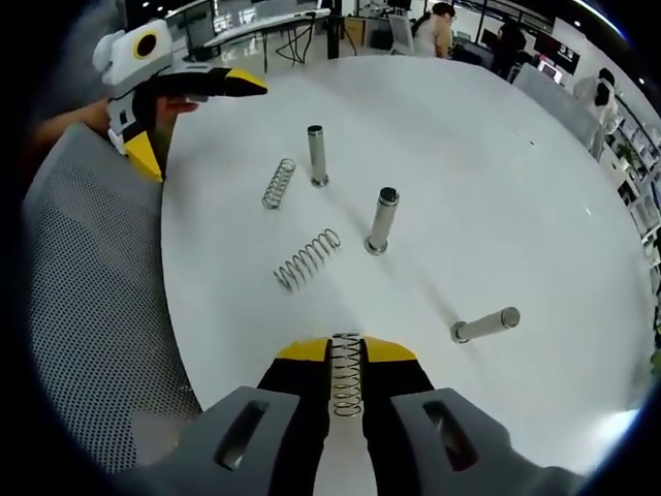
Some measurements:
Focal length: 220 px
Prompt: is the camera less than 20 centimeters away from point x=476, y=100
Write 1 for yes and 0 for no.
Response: 0

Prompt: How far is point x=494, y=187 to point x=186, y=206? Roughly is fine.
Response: 34 centimeters

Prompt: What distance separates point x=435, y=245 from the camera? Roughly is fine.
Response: 16 centimeters

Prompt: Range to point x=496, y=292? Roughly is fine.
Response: 14 centimeters

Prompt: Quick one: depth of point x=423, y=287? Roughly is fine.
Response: 15 centimeters

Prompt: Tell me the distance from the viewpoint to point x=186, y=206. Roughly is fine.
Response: 19 centimeters

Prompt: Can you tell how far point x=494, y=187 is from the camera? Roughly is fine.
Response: 20 centimeters

